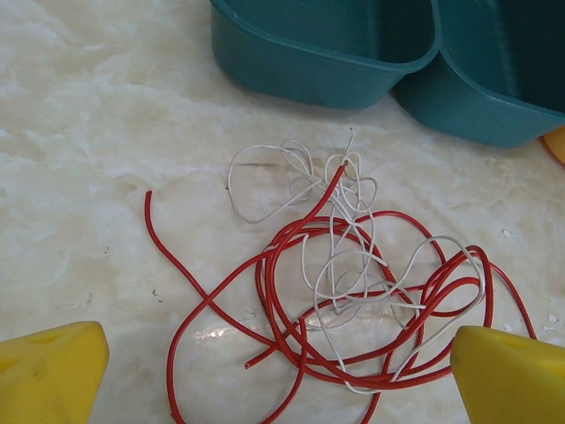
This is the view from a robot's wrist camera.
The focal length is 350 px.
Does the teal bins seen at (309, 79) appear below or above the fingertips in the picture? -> above
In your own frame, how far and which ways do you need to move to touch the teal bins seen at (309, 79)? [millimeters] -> right 20, up 52 and forward 178
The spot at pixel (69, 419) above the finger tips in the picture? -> no
